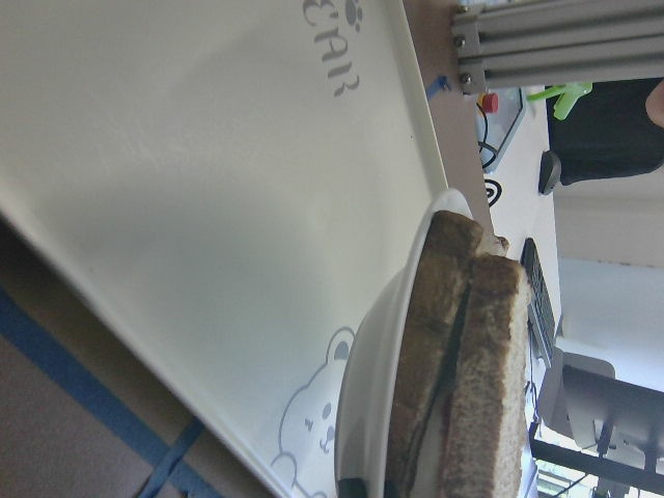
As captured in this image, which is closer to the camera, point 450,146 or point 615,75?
point 615,75

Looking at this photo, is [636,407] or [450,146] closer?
[450,146]

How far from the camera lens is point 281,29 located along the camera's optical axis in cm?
24.0

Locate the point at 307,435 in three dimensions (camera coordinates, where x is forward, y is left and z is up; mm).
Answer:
(288, 15, -109)

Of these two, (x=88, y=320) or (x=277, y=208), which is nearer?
(x=88, y=320)

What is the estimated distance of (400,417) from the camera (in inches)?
5.54

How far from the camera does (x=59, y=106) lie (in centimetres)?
15.6

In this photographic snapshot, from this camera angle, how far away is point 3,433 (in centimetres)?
15.3

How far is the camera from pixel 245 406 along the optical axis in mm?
240

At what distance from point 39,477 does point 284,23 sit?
0.721 ft

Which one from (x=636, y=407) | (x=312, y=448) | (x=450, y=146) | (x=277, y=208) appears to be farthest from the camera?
(x=636, y=407)

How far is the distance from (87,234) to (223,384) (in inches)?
3.81

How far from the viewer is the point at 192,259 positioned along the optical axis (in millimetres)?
206

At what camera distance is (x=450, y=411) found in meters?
0.138

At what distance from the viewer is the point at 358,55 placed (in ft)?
0.973

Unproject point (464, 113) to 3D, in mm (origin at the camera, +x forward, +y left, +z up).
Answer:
(443, -121, 127)

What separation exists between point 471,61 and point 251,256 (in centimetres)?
28.8

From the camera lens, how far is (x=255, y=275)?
23.9 centimetres

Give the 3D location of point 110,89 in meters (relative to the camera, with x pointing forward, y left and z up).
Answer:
(0.170, 0.078, 0.057)

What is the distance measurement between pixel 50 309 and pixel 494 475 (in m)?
0.147

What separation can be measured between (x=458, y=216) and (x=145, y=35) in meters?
0.132

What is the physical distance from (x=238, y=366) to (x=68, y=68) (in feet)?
0.474

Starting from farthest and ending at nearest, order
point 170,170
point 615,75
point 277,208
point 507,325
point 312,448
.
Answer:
point 615,75 > point 312,448 > point 277,208 > point 170,170 > point 507,325
